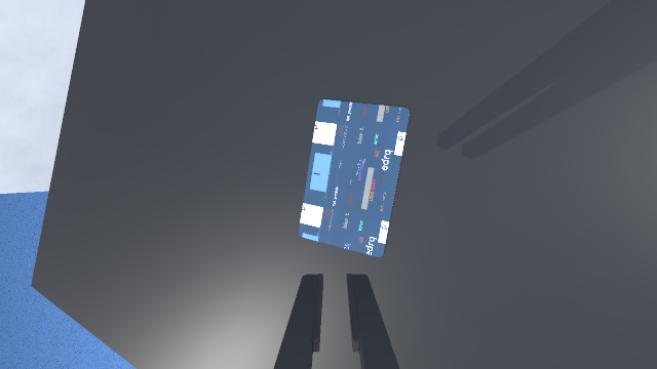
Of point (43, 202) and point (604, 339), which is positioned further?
point (43, 202)

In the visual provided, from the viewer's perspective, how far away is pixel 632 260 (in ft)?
0.412

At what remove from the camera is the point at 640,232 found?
0.124 m

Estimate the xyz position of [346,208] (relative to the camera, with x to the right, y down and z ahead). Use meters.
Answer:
(0.011, 0.014, 0.165)

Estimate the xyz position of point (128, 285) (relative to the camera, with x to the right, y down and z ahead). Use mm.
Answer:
(-163, 83, 227)

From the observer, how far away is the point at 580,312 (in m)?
0.133

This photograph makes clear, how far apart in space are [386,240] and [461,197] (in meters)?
0.047

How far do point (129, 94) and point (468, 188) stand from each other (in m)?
0.250

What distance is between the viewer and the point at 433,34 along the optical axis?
147 millimetres

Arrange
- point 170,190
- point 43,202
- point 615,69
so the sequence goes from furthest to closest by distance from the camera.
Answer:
1. point 43,202
2. point 170,190
3. point 615,69

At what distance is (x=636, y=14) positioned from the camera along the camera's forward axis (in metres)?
0.121

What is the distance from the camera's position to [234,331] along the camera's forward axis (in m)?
0.196

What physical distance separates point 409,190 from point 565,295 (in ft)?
0.290

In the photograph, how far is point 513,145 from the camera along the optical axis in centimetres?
13.8

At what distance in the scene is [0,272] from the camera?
5.817 feet

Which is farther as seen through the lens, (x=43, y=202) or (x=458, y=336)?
(x=43, y=202)

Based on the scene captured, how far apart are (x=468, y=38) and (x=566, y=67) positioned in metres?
0.046

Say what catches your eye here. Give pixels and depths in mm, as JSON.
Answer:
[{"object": "card", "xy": [353, 174], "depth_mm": 163}]
